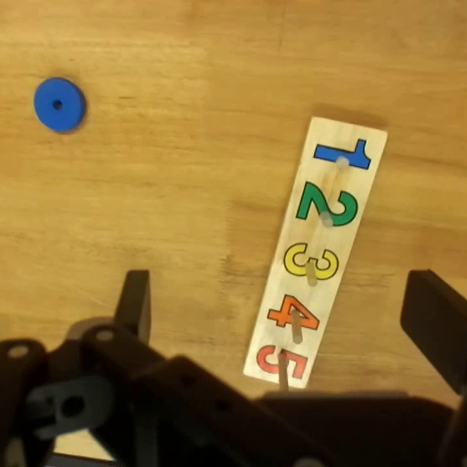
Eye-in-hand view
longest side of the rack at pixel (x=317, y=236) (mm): 220
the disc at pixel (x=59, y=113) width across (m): 0.041
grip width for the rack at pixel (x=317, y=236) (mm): 55
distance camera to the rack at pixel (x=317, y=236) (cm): 36.3
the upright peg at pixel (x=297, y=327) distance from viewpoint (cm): 38.8
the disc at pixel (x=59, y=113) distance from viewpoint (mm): 361
